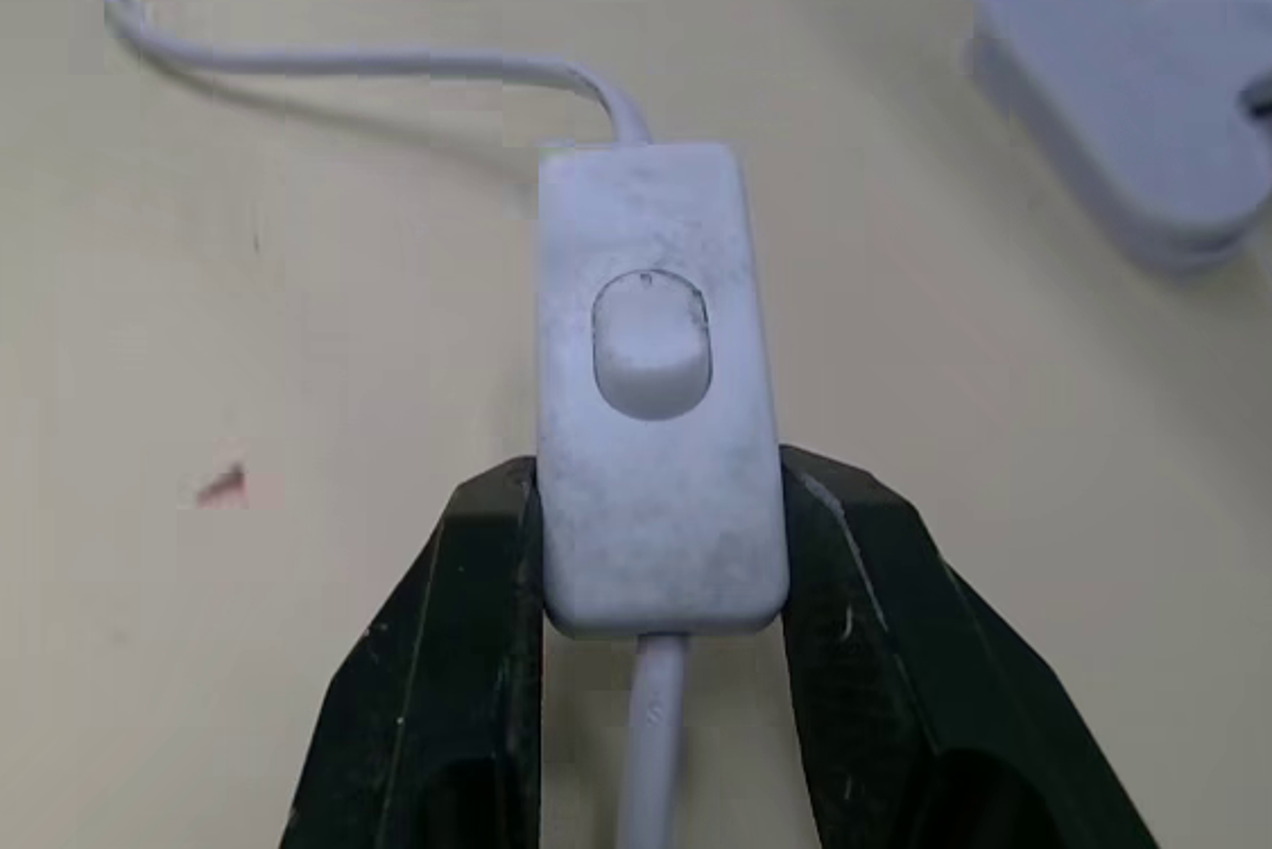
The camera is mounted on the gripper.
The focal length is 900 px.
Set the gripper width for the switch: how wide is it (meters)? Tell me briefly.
Just about 0.011 meters.
